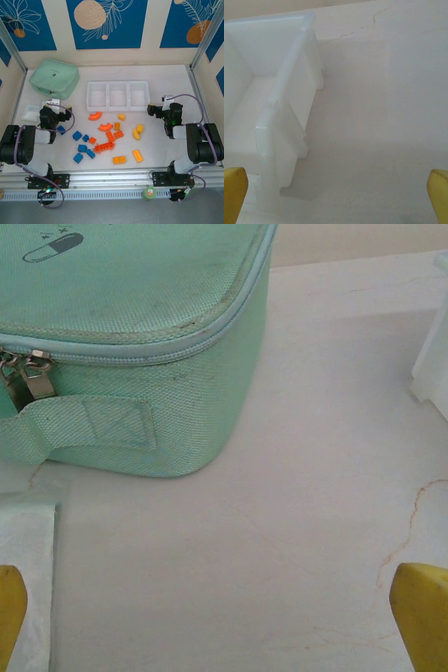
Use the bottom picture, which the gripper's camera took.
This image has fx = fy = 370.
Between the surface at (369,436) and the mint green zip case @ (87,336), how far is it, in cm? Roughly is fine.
17 centimetres

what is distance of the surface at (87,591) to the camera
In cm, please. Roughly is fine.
16 centimetres

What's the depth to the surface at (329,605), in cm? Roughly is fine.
16 centimetres

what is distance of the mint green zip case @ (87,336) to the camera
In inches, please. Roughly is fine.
6 inches

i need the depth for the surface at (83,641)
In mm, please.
147 millimetres

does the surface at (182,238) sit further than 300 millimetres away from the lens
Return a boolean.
False

